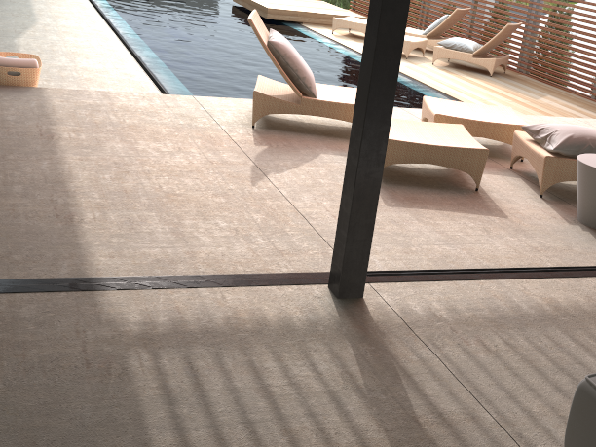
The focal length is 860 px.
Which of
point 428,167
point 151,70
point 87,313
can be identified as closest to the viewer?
point 87,313

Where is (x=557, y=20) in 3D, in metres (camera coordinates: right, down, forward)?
(3.88, -3.02, 12.52)

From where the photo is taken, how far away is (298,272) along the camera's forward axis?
13.3ft

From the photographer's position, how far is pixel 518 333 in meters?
3.69

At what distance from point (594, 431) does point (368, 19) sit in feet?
5.97

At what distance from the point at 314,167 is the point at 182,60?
212 inches

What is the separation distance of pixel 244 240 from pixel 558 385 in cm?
173

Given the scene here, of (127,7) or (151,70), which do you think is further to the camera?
(127,7)

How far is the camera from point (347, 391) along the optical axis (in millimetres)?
3073

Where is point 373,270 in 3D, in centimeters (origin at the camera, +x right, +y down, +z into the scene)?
(37, 22, 420)

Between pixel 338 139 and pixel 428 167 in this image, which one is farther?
pixel 338 139

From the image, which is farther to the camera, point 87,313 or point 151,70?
point 151,70

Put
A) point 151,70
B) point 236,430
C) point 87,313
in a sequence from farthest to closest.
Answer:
point 151,70 > point 87,313 > point 236,430

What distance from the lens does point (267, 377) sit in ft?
10.2

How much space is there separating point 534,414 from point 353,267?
3.36 ft

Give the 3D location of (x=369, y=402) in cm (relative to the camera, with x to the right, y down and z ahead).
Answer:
(25, 62, 302)

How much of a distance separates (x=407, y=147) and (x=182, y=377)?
9.75ft

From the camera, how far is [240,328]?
3.42 metres

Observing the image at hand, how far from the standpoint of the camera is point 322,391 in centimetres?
305

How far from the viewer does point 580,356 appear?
3552 millimetres

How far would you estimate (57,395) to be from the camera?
9.31ft

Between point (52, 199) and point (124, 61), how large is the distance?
5.82 m

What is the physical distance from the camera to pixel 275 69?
10.9 m
